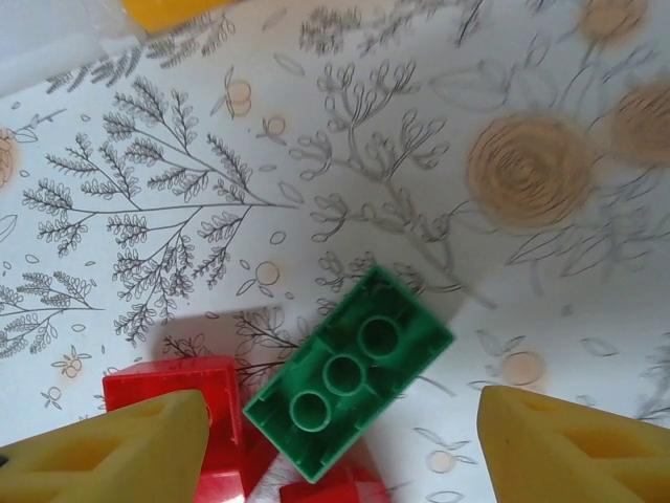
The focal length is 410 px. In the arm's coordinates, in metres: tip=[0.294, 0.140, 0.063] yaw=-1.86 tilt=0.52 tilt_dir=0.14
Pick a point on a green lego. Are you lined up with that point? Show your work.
Green lego: pixel (351, 371)
Where the gripper would land: (365, 372)
Error right in the image ≈ -0.005 m
Error up in the image ≈ 0.000 m
Image right, in the arm's axes = (cos(yaw), sin(yaw)) = (cos(-1.86), sin(-1.86)) = (-0.285, -0.958)
Image up, in the arm's axes = (-sin(yaw), cos(yaw)) = (0.958, -0.285)
Move = error right · image right + error up · image up = -0.005 · (-0.285, -0.958) + 0.000 · (0.958, -0.285) = (0.001, 0.005) m
Target = tip + move = (0.294, 0.140) + (0.001, 0.005) = (0.295, 0.145) m
Distance to move = √(0.001² + 0.005²) = 0.005 m
Lined up (within 0.02 m)? 0.005 < 0.02, so yes
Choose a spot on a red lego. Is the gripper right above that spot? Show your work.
Red lego: pixel (169, 383)
Where the gripper would land: (365, 372)
Error right in the image ≈ -0.065 m
Error up in the image ≈ -0.006 m
Image right, in the arm's axes = (cos(yaw), sin(yaw)) = (cos(-1.86), sin(-1.86)) = (-0.285, -0.958)
Image up, in the arm's axes = (-sin(yaw), cos(yaw)) = (0.958, -0.285)
Move = error right · image right + error up · image up = -0.065 · (-0.285, -0.958) + (-0.006) · (0.958, -0.285) = (0.013, 0.064) m
Target = tip + move = (0.294, 0.140) + (0.013, 0.064) = (0.307, 0.204) m
Distance to move = √(0.013² + 0.064²) = 0.065 m
Lined up (within 0.02 m)? 0.065 ≥ 0.02, so no
